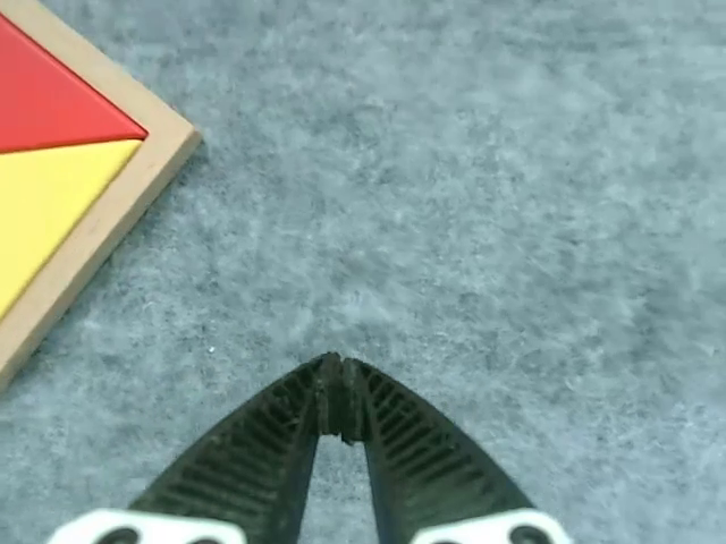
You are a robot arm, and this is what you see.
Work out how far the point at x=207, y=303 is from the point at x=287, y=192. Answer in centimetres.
4.1 centimetres
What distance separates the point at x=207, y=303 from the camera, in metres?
0.154 metres
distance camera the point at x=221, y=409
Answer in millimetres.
154 millimetres
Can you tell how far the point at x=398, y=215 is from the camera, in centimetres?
15.0 centimetres
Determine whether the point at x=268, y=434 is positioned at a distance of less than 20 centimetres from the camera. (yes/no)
yes
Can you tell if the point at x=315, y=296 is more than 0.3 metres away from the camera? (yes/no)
no
